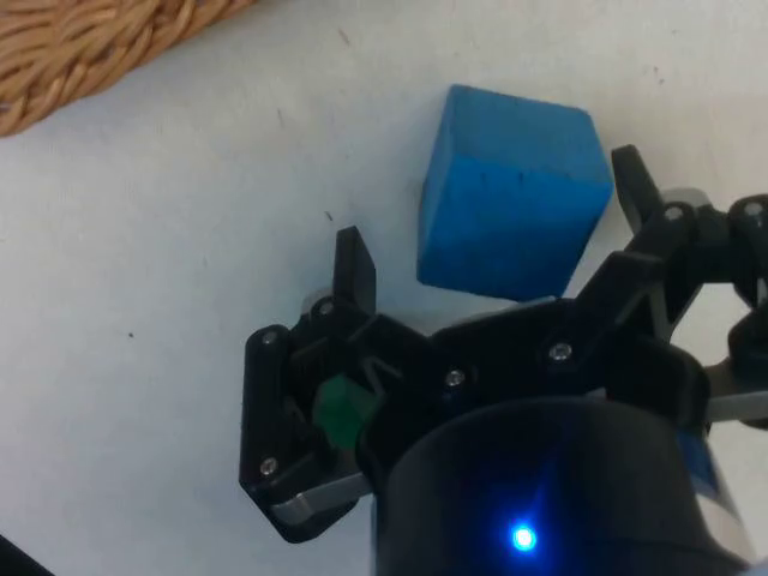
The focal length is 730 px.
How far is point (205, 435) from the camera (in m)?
0.372
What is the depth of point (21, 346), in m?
0.336
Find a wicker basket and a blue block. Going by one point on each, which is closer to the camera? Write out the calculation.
Wicker basket: at (65, 48), depth ≈ 18.6 cm
Blue block: at (519, 186), depth ≈ 21.4 cm
Comparison: 18.6 < 21.4
Closer to the camera: wicker basket
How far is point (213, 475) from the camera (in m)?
0.394
